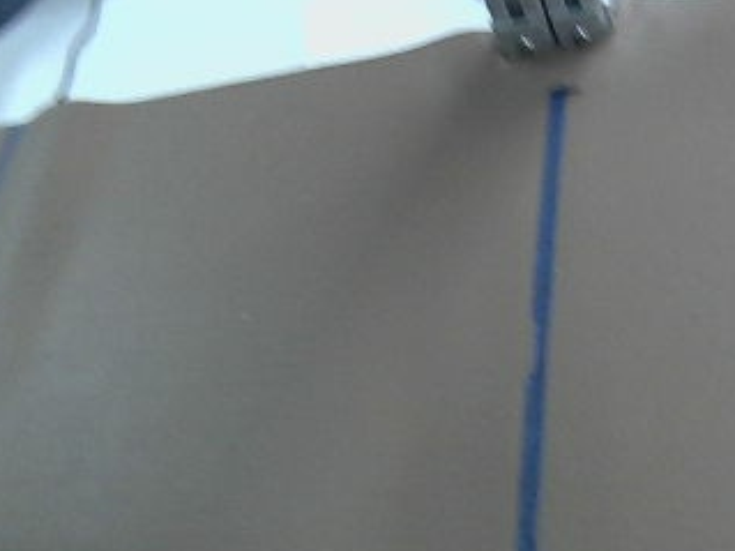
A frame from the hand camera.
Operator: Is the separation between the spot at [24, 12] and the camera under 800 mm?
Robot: no
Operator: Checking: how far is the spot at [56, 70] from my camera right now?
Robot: around 1009 mm
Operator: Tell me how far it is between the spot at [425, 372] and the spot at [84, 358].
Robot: around 215 mm
